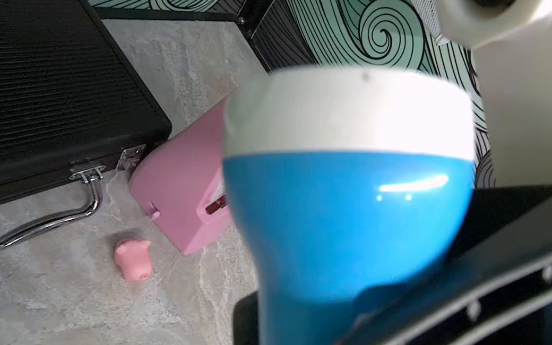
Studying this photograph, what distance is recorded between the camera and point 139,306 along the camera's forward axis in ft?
1.302

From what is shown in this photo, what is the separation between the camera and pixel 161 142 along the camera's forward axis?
465 mm

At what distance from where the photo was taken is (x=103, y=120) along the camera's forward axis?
0.418m

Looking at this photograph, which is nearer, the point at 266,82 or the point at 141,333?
the point at 266,82

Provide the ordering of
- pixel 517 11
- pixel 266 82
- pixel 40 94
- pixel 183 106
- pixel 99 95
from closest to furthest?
1. pixel 266 82
2. pixel 517 11
3. pixel 40 94
4. pixel 99 95
5. pixel 183 106

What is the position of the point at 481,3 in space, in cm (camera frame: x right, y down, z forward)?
(5.7, -4.4, 9.7)

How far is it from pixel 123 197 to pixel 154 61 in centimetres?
21.5

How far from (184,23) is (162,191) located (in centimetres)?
33.4

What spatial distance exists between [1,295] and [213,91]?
1.224 ft

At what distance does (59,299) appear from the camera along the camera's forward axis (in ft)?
1.211

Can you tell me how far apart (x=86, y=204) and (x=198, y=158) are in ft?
0.451

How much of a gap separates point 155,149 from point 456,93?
402 mm

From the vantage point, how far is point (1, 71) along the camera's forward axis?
393 mm

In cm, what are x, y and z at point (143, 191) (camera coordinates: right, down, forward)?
(-14.6, 2.4, 44.6)

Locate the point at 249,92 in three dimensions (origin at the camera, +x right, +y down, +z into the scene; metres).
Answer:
(-0.004, -0.013, 0.067)

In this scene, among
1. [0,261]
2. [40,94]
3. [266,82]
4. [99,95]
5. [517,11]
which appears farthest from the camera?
[99,95]

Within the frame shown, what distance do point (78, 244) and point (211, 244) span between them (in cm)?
13.9

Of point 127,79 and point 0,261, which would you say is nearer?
point 0,261

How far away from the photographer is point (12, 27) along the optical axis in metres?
0.422

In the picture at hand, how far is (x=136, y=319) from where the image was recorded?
389 mm

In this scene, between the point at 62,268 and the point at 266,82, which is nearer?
the point at 266,82

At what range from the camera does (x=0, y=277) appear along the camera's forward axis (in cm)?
35.9

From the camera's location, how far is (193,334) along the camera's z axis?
0.407 meters
